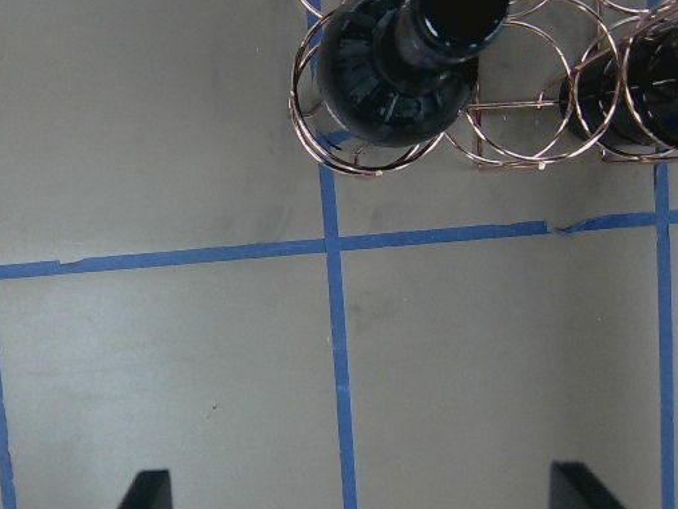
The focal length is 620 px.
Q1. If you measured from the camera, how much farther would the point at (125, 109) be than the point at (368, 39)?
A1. about 16.2 centimeters

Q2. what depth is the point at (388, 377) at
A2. about 44.8 centimeters

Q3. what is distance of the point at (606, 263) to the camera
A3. about 45.1 centimeters

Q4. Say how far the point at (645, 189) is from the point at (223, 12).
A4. about 32.0 centimeters

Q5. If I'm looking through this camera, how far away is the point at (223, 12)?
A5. about 41.4 centimeters

